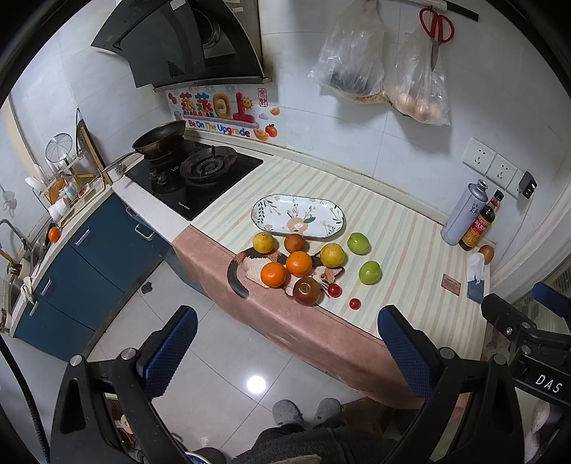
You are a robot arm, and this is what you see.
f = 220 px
What's the distance from my viewpoint to the counter at (x=403, y=228)?

About 64.3 centimeters

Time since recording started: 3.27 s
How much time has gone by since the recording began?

3.27 seconds

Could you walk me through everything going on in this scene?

This is a kitchen seen from above, with a striped counter holding a white dish and a scattering of round orange, yellow, green and red produce. A black stove with a pan sits to the left, near a sink area above blue cabinets, and plastic bags and red-handled scissors hang on the white tiled wall. Black gripper parts frame the bottom and right of the view, and someone's feet in grey socks or slippers show on the tiled floor.

How big is the depth gap between point (x=306, y=423) and the point at (x=250, y=265)?

About 30.0 centimeters

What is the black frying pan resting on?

The black frying pan is on the black stove.

How far off is point (x=139, y=146) from the tabletop at (x=410, y=250)?

About 131.4 centimeters

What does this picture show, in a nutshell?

It shows a kitchen counter with colourful round produce laid out near a white dish, viewed from above with black gripper parts in the foreground.

